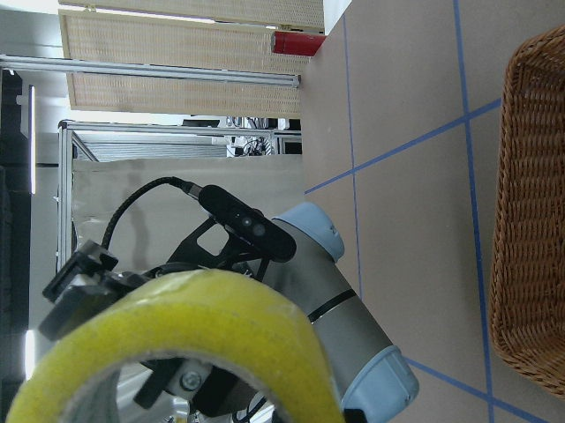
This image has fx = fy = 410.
range the surface at (475,366) to the surface at (507,75): 40.8 centimeters
the surface at (507,75) depth estimate: 43.7 centimeters
estimated depth of the surface at (392,99): 80.4 centimeters
3D distance between the surface at (508,241) and the surface at (309,246): 23.1 centimeters
the surface at (85,171) z distance from camera: 178.0 centimeters
sensor-to-surface at (309,246) distance: 39.5 centimeters
measured depth of the surface at (475,366): 59.5 centimeters
which nearer the surface at (508,241) or the surface at (208,168): the surface at (508,241)
